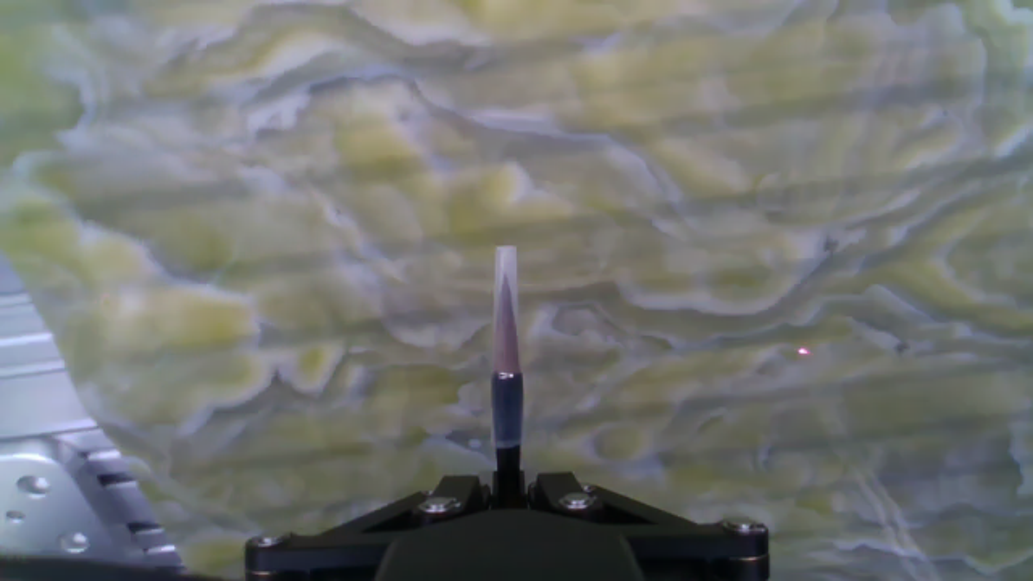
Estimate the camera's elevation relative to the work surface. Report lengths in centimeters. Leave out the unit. 28.8
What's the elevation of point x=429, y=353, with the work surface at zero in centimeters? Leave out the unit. 0.0
